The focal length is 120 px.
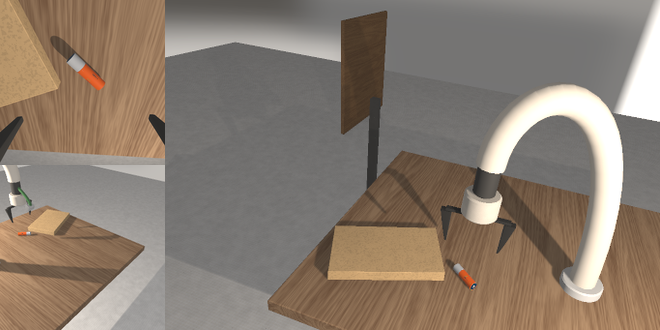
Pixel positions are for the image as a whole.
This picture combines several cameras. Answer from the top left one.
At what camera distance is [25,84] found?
6.86 inches

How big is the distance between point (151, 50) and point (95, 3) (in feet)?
0.329

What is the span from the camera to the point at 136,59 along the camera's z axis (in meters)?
0.175

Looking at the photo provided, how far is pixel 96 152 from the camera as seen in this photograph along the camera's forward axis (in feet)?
0.943

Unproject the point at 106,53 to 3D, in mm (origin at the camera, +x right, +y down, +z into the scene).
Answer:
(35, -43, 172)

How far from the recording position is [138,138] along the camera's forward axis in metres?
0.258

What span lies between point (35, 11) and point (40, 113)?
0.172m

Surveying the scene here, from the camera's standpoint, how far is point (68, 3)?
0.144 metres

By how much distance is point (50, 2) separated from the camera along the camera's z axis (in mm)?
144

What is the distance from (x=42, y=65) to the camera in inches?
6.27

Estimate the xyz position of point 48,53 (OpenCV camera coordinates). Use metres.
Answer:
(-0.050, -0.043, 0.175)

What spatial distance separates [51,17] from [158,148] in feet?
1.117

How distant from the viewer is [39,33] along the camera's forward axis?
162mm

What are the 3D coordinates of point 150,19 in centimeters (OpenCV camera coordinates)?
(8.8, -8.2, 14.9)

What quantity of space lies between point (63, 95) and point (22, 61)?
0.088m

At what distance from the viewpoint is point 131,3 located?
14.1 centimetres
